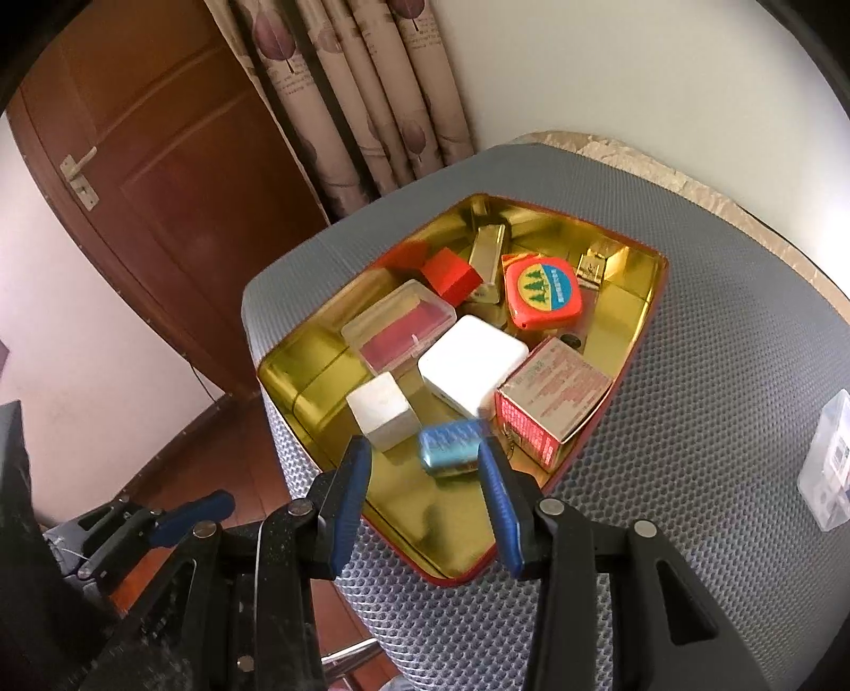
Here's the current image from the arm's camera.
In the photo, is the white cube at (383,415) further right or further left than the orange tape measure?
left
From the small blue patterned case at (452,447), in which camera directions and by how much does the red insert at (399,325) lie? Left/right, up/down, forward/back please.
left by 0.030 m, up by 0.066 m and forward by 0.071 m
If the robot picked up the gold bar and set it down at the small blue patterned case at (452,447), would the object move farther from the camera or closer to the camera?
closer
